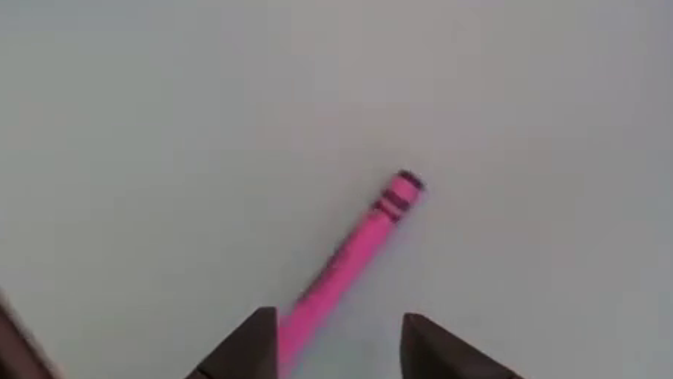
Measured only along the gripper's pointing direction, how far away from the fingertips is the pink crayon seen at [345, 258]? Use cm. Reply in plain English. Along the gripper's pointing direction, the pink crayon seen at [345, 258] lies ahead of the fingertips by 2.6 cm.
